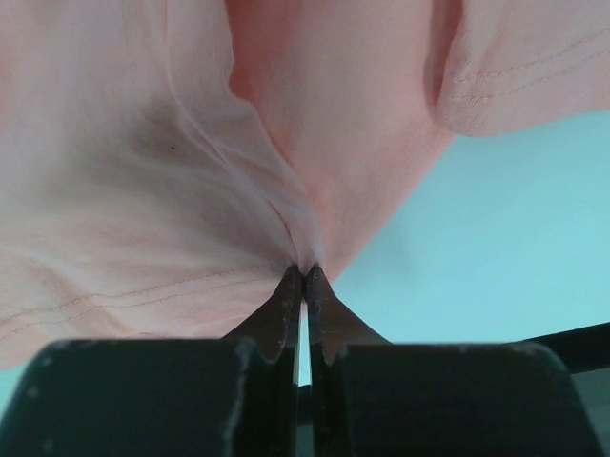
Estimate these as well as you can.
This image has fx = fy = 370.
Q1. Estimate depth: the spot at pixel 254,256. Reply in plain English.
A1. Looking through the camera, the spot at pixel 254,256 is about 14.3 centimetres away.

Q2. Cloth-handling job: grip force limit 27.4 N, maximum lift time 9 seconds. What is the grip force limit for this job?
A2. 27.4 N

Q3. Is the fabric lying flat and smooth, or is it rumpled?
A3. The fabric is rumpled, with folds and creases in it.

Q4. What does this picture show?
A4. A dark two-fingered gripper has its tips at a piece of pale pink stitched fabric lying on a light blue surface.

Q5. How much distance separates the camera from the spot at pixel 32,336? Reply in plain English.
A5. The spot at pixel 32,336 sits 17.2 centimetres from the camera.

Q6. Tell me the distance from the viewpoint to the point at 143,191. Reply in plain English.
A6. Seen from the camera, the point at 143,191 lies at a depth of 12.7 centimetres.

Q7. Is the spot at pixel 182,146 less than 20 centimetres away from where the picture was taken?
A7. yes

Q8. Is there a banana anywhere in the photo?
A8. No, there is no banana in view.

